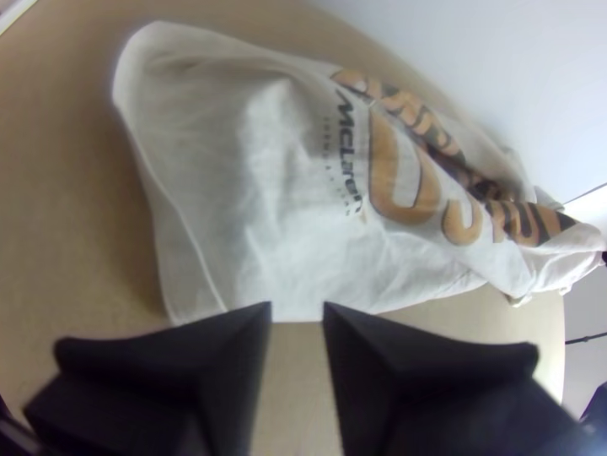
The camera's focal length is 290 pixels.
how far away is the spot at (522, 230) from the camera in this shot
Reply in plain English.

248 millimeters.

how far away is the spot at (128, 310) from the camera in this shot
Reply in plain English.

132 millimeters.

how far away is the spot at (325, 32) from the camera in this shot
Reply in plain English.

319 millimeters.

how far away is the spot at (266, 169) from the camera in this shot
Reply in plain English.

147 millimeters.

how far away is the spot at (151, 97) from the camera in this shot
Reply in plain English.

165 millimeters.

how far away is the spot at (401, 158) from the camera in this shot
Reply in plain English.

176 millimeters.

